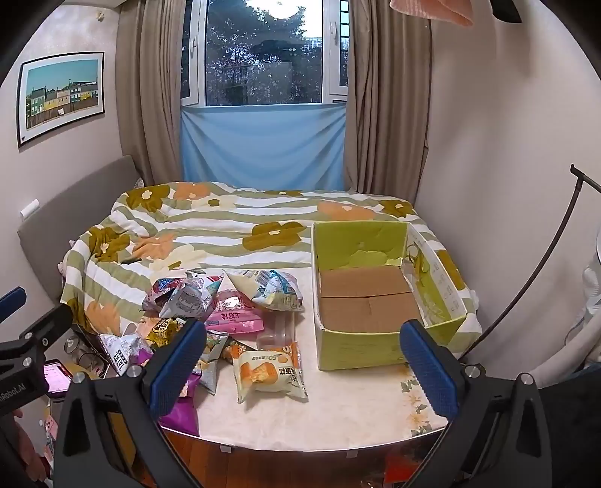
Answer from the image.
Question: How far from the small white table at (338, 405) is the empty green cardboard box at (376, 285)? Reply in plain English.
Answer: Estimated: 29.4 cm.

Question: Estimate the camera's range to the empty green cardboard box at (376, 285). Reply in plain English.
Answer: It's roughly 52.0 cm from the lens.

Question: Give the depth of the small white table at (338, 405) relative to the camera. Reply in plain English.
Answer: It's roughly 31.0 cm from the lens.

Question: Please tell me the depth of the surface at (470, 149) as seen from the camera. Reply in plain English.
Answer: It's about 83.3 cm away.

Question: depth check: the surface at (148, 270) beyond the surface at (138, 205)?
Answer: Nope.

